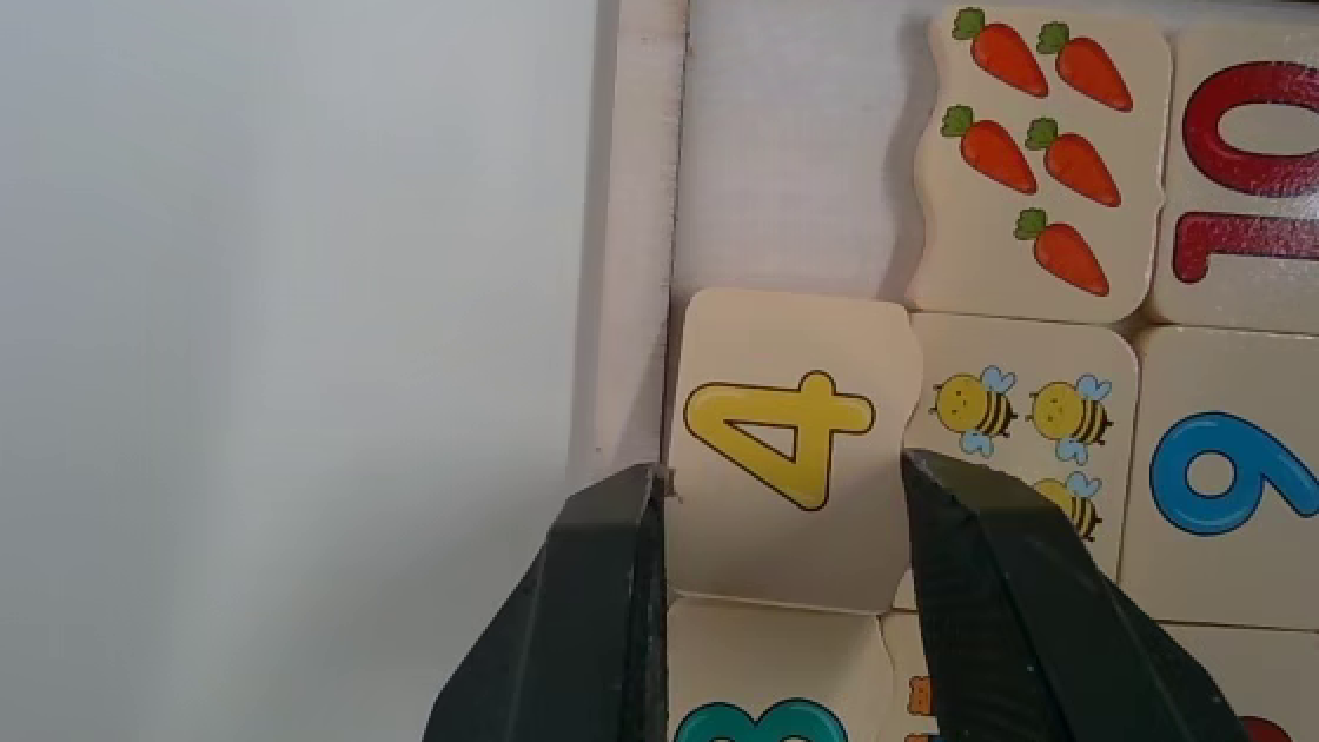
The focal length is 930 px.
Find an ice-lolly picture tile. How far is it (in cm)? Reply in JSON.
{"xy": [794, 401], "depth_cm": 10.6}
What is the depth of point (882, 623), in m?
0.112
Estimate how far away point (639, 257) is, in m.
0.111
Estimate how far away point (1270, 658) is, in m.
0.112
